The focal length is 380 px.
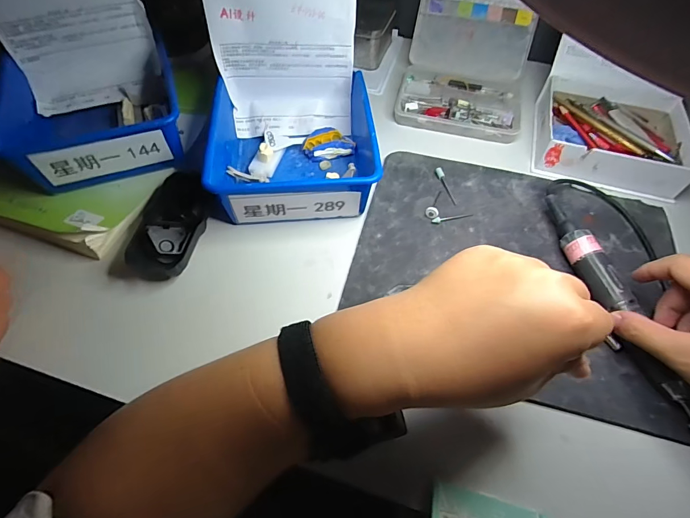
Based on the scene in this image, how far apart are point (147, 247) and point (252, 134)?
183 mm

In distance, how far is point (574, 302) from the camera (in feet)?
0.61

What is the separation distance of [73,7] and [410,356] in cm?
47.7

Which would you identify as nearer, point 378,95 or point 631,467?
point 631,467

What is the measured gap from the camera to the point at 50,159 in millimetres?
343

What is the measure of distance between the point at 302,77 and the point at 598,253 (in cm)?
34.8

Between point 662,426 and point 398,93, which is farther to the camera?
point 398,93

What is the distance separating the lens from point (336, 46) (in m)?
0.40

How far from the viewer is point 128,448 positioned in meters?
0.21

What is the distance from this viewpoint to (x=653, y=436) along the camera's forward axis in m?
0.29

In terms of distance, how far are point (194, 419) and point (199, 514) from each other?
54 millimetres

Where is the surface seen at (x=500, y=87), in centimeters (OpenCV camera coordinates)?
(20.9, -23.1, 50.3)

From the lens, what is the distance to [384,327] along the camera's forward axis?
19.8 cm

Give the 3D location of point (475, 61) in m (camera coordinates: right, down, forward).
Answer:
(0.178, -0.269, 0.509)

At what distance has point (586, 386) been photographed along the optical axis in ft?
1.00

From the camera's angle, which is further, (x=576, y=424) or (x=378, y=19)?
(x=378, y=19)

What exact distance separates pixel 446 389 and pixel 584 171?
35.8cm

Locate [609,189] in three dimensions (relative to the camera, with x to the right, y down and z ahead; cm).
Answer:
(29.8, -7.9, 42.5)

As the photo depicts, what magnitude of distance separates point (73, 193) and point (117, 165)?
53mm

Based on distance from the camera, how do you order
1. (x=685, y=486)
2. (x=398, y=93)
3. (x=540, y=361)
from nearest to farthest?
(x=540, y=361) → (x=685, y=486) → (x=398, y=93)

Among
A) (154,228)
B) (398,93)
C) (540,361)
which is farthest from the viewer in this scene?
(398,93)

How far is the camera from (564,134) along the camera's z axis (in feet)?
1.45

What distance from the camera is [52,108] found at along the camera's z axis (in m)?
0.41
